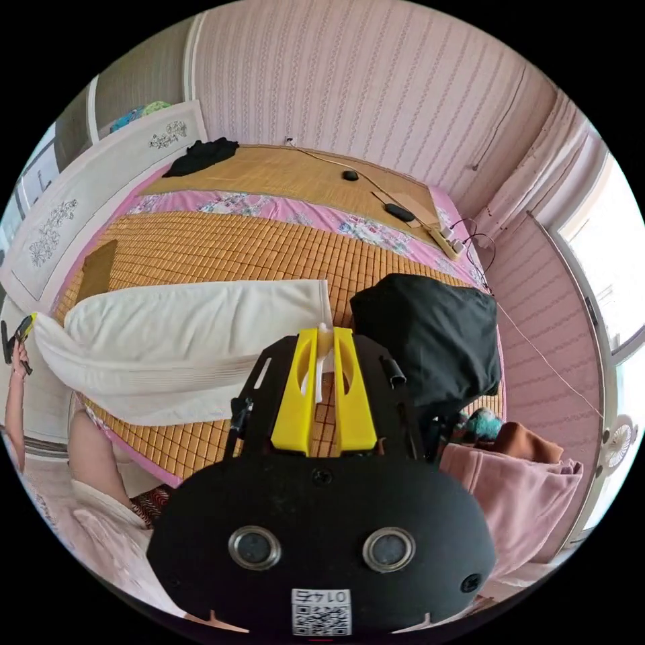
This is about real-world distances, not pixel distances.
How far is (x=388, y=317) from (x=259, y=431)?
0.240 meters

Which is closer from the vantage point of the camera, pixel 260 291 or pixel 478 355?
pixel 478 355

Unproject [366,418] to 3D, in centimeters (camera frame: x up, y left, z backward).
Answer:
(-3.4, -1.6, -6.5)

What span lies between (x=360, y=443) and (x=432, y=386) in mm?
235

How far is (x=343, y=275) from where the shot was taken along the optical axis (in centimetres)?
46.8

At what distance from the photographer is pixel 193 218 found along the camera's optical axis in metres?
0.498

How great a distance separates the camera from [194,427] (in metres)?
0.274

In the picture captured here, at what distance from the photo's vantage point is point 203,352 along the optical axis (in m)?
0.337

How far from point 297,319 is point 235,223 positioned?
1.316ft

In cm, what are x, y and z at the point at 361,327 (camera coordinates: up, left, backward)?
(0.2, -5.9, -29.2)

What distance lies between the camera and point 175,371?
31.0 cm

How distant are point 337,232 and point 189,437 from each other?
644mm

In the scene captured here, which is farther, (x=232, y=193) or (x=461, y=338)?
(x=232, y=193)

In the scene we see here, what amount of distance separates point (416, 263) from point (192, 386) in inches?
26.87

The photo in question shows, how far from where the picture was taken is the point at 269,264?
0.450 m

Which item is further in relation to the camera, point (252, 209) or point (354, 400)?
point (252, 209)

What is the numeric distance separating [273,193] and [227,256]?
14.25 inches

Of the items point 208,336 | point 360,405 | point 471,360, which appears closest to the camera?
point 360,405

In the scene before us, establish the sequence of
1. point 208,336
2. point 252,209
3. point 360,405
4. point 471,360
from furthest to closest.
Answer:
point 252,209 → point 208,336 → point 471,360 → point 360,405

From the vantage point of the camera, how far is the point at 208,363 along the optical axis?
331mm

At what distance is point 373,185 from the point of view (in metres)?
0.745

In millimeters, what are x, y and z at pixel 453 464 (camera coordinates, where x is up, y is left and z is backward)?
(-167, -160, -162)

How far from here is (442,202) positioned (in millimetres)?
844
